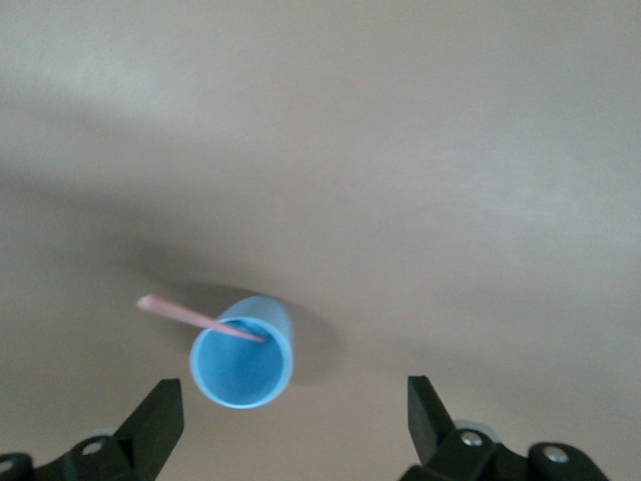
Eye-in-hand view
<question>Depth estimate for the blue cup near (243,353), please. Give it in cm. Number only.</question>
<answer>37</answer>
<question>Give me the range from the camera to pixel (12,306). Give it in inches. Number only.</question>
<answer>16</answer>
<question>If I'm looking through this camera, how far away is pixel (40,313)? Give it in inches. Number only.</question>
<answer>16</answer>
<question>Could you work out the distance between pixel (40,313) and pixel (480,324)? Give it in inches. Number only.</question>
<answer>18</answer>
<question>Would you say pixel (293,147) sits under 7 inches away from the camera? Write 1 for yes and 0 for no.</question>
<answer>0</answer>
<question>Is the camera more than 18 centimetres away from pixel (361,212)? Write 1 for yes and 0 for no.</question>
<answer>1</answer>
